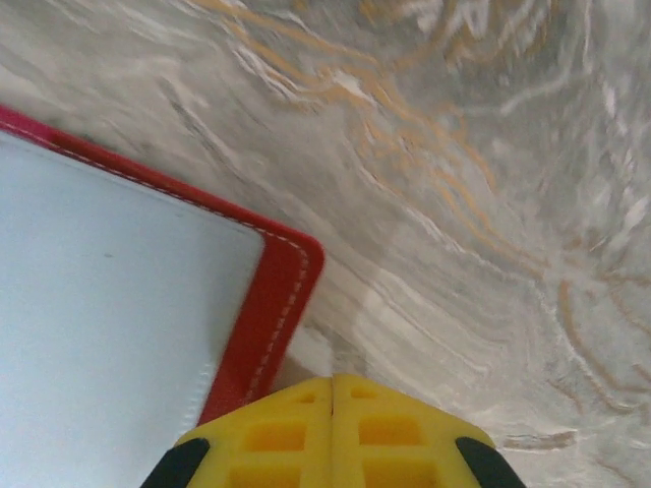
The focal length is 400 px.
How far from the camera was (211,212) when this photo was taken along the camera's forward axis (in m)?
0.088

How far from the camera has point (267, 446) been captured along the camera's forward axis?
7.3 cm

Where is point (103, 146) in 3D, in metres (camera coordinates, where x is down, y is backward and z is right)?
(-0.020, -0.081, -0.046)

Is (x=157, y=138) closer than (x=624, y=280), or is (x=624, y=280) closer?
(x=157, y=138)

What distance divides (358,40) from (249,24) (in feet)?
0.076

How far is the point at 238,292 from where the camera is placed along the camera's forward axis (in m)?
0.092

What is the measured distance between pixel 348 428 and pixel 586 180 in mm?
87

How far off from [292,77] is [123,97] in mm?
35

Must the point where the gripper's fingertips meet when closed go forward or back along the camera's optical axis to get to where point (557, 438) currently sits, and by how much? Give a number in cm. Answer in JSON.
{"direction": "forward", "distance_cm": 2.6}

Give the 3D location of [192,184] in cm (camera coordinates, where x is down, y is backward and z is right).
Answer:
(-1.3, -8.6, -2.9)

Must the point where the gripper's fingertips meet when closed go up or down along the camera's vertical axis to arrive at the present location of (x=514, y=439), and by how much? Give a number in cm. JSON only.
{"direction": "down", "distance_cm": 2.2}

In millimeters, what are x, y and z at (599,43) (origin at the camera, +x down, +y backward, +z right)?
(-48, -95, 66)

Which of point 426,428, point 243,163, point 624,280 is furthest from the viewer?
point 624,280

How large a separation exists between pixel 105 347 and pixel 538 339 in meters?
0.111

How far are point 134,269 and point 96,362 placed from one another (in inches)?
0.93

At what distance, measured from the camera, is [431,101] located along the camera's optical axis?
0.091 m

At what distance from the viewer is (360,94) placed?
0.088m

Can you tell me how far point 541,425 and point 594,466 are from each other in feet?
0.088

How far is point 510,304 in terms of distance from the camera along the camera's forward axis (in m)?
0.106

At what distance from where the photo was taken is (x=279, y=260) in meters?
0.093

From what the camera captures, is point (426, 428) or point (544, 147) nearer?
point (426, 428)

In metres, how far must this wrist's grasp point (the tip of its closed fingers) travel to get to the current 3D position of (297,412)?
0.022

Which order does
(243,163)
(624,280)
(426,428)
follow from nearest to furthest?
(426,428) < (243,163) < (624,280)

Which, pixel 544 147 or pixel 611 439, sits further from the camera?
pixel 611 439

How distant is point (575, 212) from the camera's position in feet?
0.339

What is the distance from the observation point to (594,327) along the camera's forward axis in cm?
11.2

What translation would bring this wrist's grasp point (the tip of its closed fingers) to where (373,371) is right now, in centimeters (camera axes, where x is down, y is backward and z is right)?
(-0.2, -1.0, 1.1)
